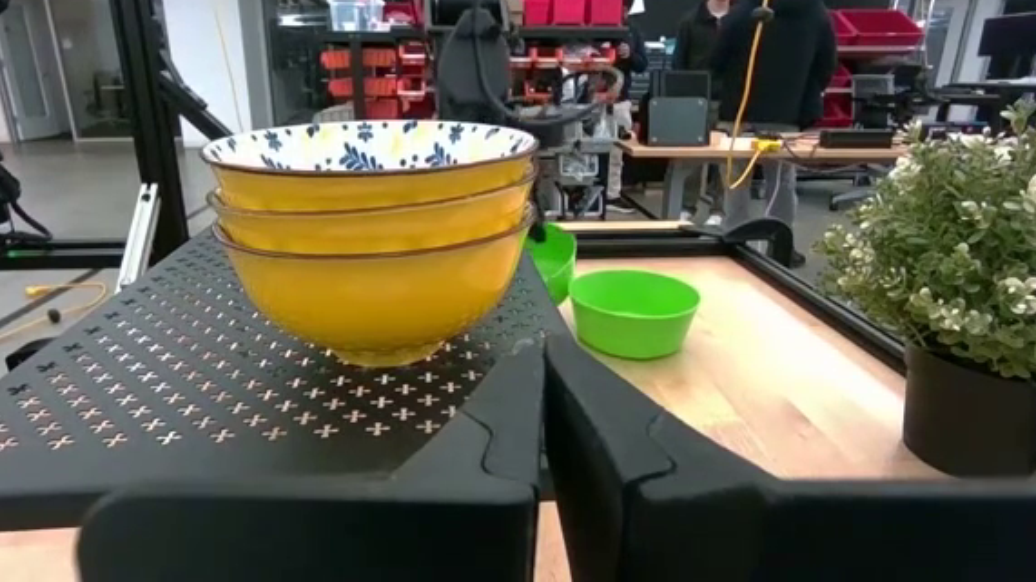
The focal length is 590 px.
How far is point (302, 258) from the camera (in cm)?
18.1
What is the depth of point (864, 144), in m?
2.838
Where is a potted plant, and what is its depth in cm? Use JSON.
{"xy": [940, 258], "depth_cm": 32.4}
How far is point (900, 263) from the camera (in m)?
0.345
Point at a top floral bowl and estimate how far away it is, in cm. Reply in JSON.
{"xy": [300, 176], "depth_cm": 16.9}
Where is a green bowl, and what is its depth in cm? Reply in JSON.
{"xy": [643, 330], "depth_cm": 51.8}
